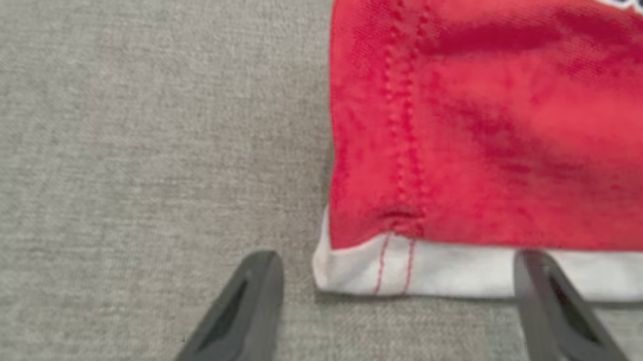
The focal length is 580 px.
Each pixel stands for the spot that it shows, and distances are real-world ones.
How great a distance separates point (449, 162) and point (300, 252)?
35mm

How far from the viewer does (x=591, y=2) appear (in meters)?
0.109

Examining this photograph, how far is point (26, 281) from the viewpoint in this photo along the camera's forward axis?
0.111 m

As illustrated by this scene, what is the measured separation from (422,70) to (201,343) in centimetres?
6.4

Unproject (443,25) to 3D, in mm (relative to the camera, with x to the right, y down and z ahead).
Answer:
(23, -29, 110)

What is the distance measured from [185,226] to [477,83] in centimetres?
6.5

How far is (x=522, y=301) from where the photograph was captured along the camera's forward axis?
0.096 m

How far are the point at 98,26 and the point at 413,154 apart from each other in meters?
0.101

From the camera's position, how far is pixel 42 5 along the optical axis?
172 millimetres

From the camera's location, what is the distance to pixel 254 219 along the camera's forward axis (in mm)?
124

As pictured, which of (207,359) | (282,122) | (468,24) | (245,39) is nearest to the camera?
(207,359)

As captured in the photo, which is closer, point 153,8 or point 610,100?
point 610,100

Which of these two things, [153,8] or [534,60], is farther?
[153,8]

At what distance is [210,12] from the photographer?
17.9 cm

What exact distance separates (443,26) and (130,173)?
0.072 metres

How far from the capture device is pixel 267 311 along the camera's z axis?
0.307 feet

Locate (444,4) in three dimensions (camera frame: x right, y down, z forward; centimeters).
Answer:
(2.3, -3.3, 10.9)

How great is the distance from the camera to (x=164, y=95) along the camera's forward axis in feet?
0.491

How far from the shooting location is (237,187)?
0.130m

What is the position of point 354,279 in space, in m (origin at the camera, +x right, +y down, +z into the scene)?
(0.006, 0.019, 0.111)

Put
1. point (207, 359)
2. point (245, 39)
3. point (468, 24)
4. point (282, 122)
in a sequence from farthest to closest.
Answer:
1. point (245, 39)
2. point (282, 122)
3. point (468, 24)
4. point (207, 359)

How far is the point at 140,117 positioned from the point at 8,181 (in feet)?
0.101

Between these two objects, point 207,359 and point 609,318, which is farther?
point 609,318
